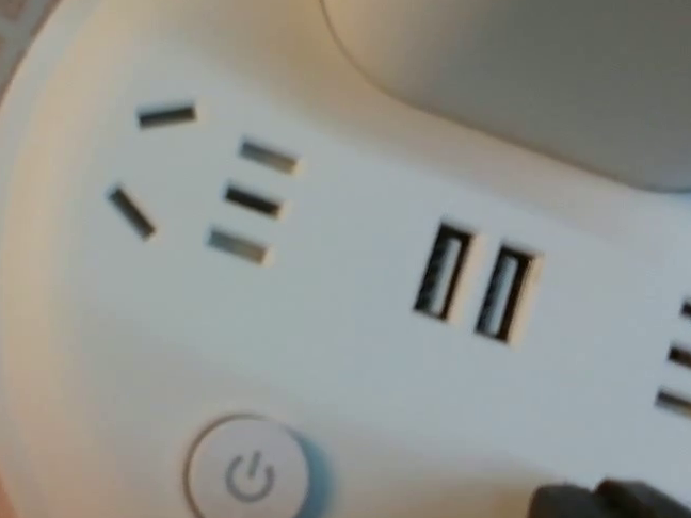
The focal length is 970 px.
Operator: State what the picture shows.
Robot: The picture shows a close-up of a white power strip with socket slots, two USB ports and a round power button.
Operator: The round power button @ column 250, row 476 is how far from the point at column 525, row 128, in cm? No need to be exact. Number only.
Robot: 5
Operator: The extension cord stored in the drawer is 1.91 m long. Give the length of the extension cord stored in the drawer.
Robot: The extension cord stored in the drawer is 1.91 m long.
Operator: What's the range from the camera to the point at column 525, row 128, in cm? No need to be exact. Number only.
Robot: 12
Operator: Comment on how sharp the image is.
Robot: Slightly blurry and soft.
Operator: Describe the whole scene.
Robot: A white, curved-edged power strip fills most of the view, with socket slots on the left and at the right edge and two USB ports between them. A round power button sits near the bottom, and a smooth grey-white shape covers the top right. Something dark, probably part of the gripper, pokes in at the bottom right corner.
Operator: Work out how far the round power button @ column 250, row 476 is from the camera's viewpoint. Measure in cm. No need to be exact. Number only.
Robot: 11
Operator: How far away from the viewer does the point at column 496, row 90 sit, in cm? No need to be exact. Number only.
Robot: 12
